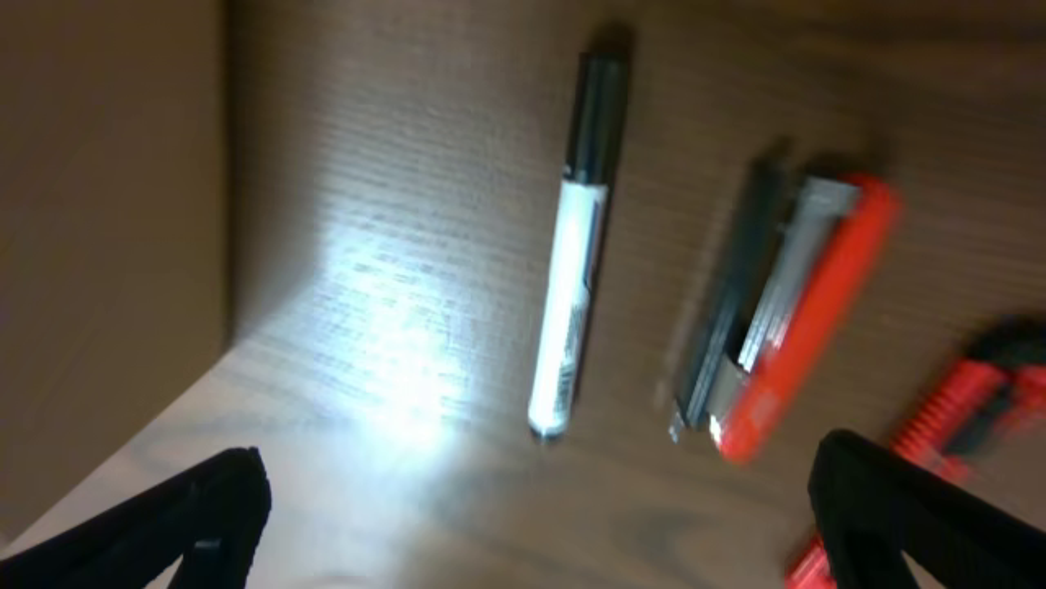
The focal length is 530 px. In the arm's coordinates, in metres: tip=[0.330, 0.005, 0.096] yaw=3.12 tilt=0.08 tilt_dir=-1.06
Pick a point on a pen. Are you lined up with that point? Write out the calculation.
Pen: at (597, 125)
Going straight down, the gripper lands at: (532, 286)
Gap right in the picture: about 0.020 m
Gap up in the picture: about 0.056 m
Picture right, in the arm's axes = (cos(yaw), sin(yaw)) = (cos(3.12), sin(3.12)) = (-1.000, 0.022)
Picture up, in the arm's axes = (-sin(yaw), cos(yaw)) = (-0.022, -1.000)
Move = gap right * picture right + gap up * picture up = 0.020 * (-1.000, 0.022) + 0.056 * (-0.022, -1.000) = (-0.021, -0.056) m
Goal = tip + move = (0.330, 0.005) + (-0.021, -0.056) = (0.309, -0.051) m
Length of the move = sqrt((-0.021)^2 + (-0.056)^2) = 0.060 m
Lined up (within 0.02 m)? 0.060 >= 0.02, so no
